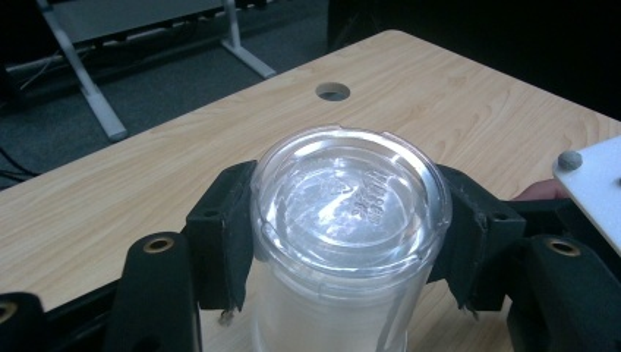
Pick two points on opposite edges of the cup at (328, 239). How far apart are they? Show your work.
Real span ≈ 4.9 cm
Edge pixels: (255, 239), (443, 239)
Apparent span = 443 - 255 = 188 px
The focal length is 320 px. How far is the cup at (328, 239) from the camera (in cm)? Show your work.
Depth = focal length × real span / apparent span = 320 × 4.9 / 188 = 8.3 cm
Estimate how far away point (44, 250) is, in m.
0.276
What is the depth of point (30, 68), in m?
1.583
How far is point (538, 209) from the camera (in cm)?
15.4
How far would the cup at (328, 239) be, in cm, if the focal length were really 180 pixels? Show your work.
Depth = focal length × real span / apparent span = 180 × 4.9 / 188 = 4.7 cm
